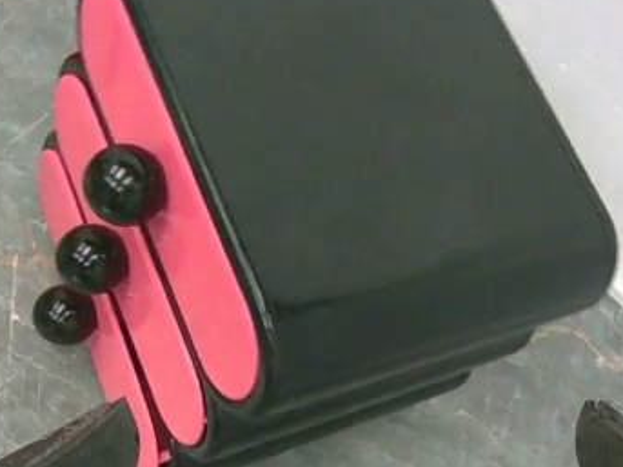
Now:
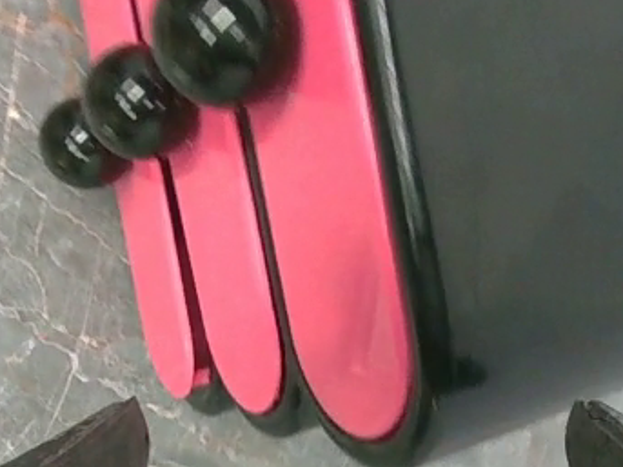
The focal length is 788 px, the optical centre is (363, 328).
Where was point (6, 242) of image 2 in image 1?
[16, 401]
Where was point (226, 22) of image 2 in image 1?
[123, 176]
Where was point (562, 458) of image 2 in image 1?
out of view
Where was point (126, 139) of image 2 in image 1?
[85, 279]
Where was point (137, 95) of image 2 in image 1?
[87, 251]
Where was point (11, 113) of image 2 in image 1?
[13, 316]
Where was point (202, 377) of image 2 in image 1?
[164, 454]
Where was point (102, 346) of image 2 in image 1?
out of view
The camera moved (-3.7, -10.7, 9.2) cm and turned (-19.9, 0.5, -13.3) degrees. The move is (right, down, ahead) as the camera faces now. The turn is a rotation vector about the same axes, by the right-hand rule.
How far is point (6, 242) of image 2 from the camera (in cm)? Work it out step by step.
Match in image 1: (16, 401)
Lens distortion: small
With the camera's turn undone = (16, 401) rotated by (19.9, -0.5, 13.3) degrees = (16, 36)
Disparity in y = 36 - 242 = -206 px
Pixels from centre = 36 - 328 = -292 px
Depth = (focal length * move down - pixels from centre * move ahead) / disparity = (788 * (-10.7) - (-292) * 9.2) / (-206) = (-8431.6 - (-2686.4)) / (-206) = -5745.2 / (-206) = 27.9 cm
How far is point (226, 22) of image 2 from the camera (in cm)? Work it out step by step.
Match in image 1: (123, 176)
Lens distortion: small
With the camera's turn undone = (123, 176) rotated by (19.9, -0.5, 13.3) degrees = (160, -205)
Disparity in y = -205 - 22 = -227 px
Pixels from centre = -205 - 328 = -533 px
Depth = (focal length * move down - pixels from centre * move ahead) / disparity = (788 * (-10.7) - (-533) * 9.2) / (-227) = (-8431.6 - (-4903.6)) / (-227) = -3528 / (-227) = 15.5 cm
